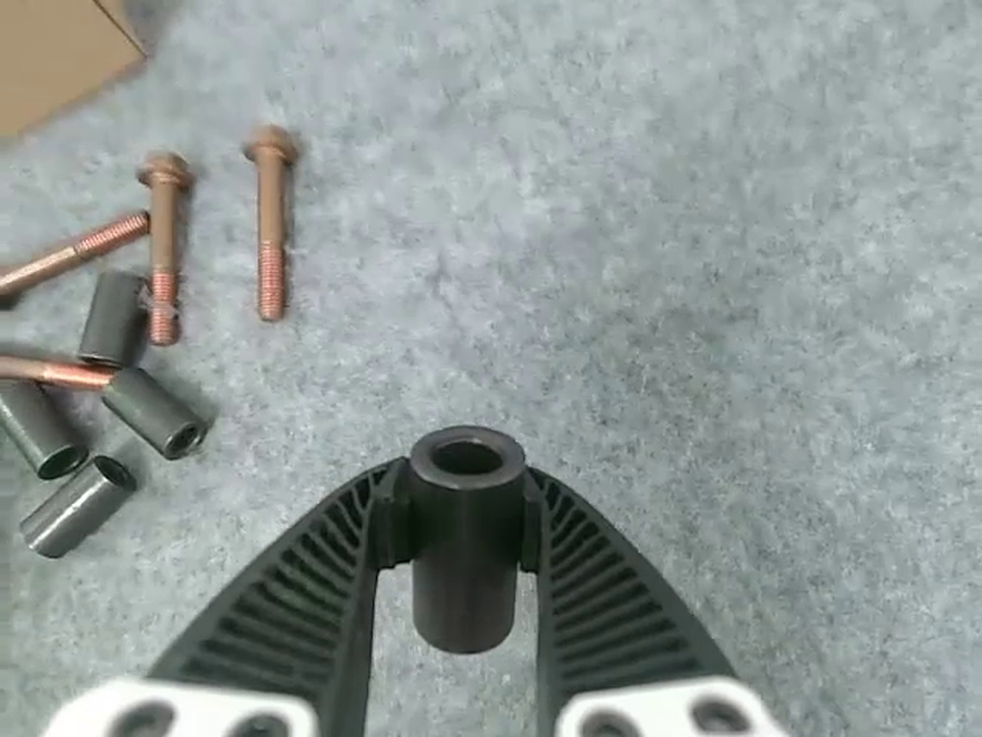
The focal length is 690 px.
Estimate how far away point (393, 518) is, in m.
0.119
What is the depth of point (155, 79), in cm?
30.0
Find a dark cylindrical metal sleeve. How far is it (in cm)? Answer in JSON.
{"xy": [465, 571], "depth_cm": 12.4}
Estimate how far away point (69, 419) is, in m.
0.263
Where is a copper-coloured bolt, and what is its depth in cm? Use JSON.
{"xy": [270, 146], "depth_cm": 26.8}
